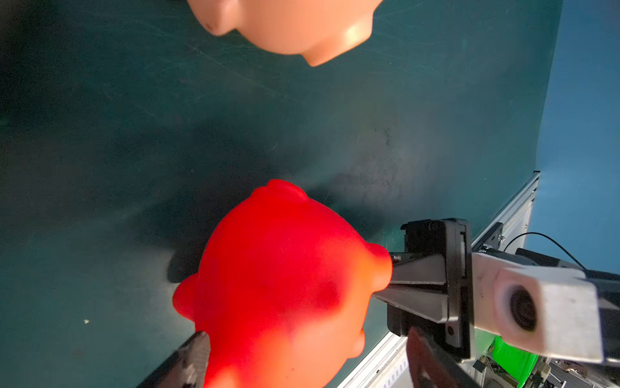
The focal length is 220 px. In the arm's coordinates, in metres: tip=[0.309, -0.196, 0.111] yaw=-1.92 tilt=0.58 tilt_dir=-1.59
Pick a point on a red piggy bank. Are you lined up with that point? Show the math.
Red piggy bank: pixel (276, 295)
Going straight down, the gripper lands at: (300, 315)
Error right in the picture ≈ -0.008 m
Error up in the picture ≈ 0.007 m
Picture right, in the arm's axes = (cos(yaw), sin(yaw)) = (cos(-1.92), sin(-1.92)) = (-0.342, -0.940)
Picture up, in the arm's axes = (-sin(yaw), cos(yaw)) = (0.940, -0.342)
Move = error right × picture right + error up × picture up = -0.008 × (-0.342, -0.940) + 0.007 × (0.940, -0.342) = (0.009, 0.005) m
Target = tip + move = (0.309, -0.196) + (0.009, 0.005) = (0.318, -0.191) m
Distance to move = √(0.009² + 0.005²) = 0.010 m
Lined up (within 0.02 m)? 0.010 < 0.02, so yes
